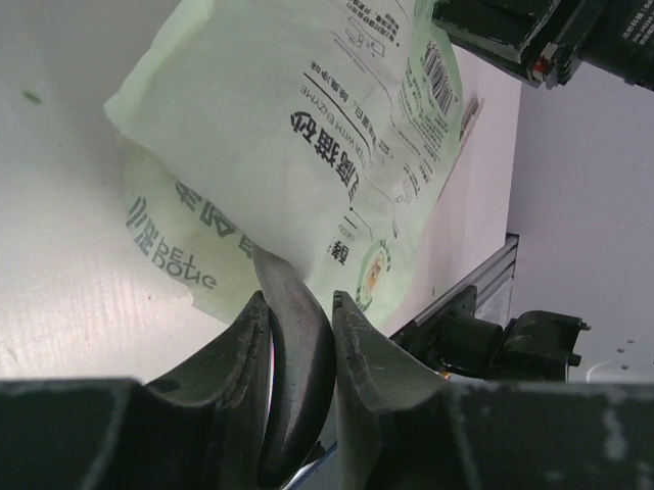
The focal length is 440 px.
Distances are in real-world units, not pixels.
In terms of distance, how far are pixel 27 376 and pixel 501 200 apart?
633mm

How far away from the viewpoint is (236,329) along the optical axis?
0.343 ft

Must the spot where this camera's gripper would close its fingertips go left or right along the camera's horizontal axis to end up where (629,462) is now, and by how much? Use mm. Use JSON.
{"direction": "right", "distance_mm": 29}

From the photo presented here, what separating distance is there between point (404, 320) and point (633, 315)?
1.484 ft

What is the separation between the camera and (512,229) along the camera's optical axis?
0.768 m

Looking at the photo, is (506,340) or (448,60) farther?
(506,340)

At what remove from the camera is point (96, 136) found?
7.30 inches

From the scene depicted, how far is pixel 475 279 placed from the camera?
2.058 ft

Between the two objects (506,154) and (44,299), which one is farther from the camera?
(506,154)

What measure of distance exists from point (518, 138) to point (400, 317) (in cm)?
42.8

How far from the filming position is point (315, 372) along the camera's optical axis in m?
0.111

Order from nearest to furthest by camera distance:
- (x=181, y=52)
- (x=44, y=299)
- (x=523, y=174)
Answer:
(x=181, y=52)
(x=44, y=299)
(x=523, y=174)

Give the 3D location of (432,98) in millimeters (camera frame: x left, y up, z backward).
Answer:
(-76, 105, -318)

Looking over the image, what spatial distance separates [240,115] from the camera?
159 millimetres

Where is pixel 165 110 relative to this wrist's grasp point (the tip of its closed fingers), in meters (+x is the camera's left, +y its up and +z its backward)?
(0.049, 0.066, -0.003)

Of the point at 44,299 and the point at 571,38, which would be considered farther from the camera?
the point at 571,38

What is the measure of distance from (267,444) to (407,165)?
21.8 cm

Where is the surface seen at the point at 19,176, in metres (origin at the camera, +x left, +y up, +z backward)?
(0.120, 0.027, -0.164)

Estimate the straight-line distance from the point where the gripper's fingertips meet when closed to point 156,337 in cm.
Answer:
11.7

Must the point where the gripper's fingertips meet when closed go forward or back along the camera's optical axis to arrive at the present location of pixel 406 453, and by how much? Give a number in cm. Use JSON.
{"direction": "back", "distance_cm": 9.6}

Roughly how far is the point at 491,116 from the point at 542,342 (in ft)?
0.934

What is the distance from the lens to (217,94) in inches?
6.14

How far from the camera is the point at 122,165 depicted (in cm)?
19.6

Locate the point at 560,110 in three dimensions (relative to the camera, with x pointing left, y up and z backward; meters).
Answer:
(-0.351, 0.202, -0.672)

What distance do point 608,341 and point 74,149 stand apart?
1.538ft

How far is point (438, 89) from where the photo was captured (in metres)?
0.327

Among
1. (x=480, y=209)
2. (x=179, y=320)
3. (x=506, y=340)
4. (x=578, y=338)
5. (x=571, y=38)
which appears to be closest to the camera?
(x=179, y=320)
